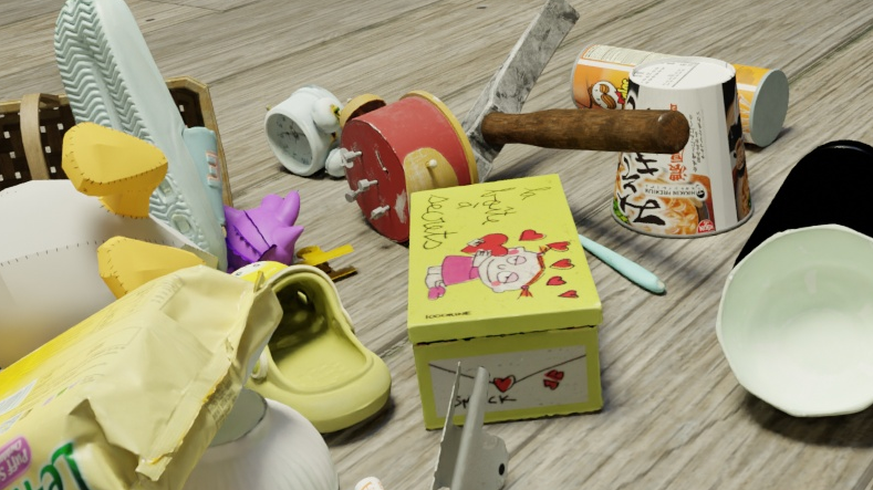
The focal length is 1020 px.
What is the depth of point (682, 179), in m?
0.797
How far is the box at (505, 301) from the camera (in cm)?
70.9
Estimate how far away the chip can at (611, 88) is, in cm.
104.2
